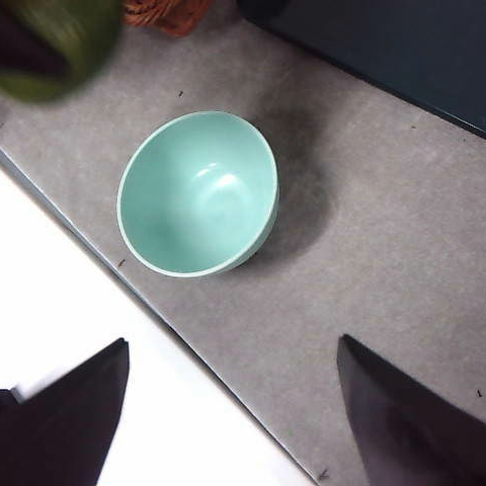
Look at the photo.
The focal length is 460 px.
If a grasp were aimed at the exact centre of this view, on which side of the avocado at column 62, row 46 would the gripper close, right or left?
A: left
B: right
B
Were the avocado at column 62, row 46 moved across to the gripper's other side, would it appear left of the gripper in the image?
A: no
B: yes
A
